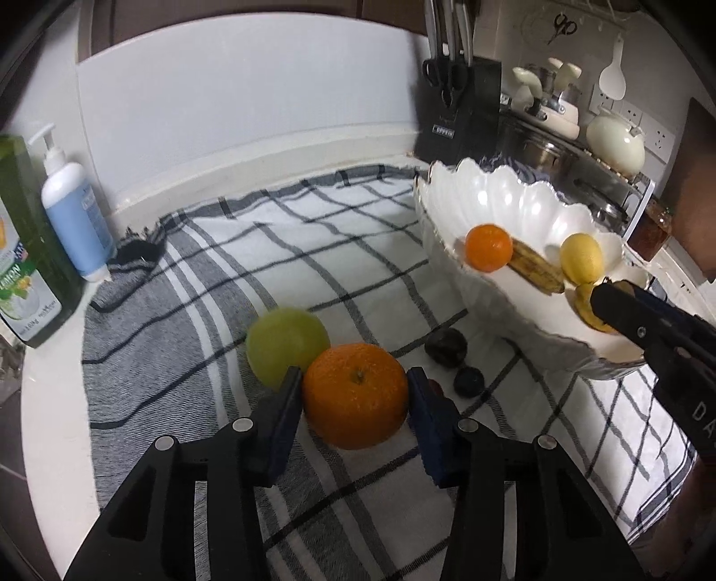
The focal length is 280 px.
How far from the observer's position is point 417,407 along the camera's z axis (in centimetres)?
9.7

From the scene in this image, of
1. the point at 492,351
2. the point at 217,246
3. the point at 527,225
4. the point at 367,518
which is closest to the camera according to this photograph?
the point at 367,518

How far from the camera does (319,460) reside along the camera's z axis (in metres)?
0.133

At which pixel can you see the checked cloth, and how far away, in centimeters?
(269,268), 22.9 centimeters

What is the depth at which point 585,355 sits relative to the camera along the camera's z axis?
0.108 m

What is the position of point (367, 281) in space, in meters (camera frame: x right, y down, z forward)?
(0.010, -0.019, 0.226)

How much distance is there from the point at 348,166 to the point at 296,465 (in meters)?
0.404

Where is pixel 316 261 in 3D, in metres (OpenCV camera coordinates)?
(-0.034, -0.038, 0.239)

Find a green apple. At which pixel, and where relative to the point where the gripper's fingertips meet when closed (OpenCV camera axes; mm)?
(286, 346), offset (-33, -14, 1)

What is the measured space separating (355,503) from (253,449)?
8.6 cm

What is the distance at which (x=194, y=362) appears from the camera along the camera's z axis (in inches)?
6.50

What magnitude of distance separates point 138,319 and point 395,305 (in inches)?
8.45

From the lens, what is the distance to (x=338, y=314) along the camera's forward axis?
0.664 feet

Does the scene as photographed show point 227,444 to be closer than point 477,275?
Yes

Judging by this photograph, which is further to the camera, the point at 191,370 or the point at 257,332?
the point at 191,370

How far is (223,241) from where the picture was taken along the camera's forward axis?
0.252m

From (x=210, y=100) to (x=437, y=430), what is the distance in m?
0.373

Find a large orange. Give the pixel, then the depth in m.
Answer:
(355, 395), 0.096 m

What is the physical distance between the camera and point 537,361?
5.95 inches

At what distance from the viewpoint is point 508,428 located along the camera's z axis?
14.8cm
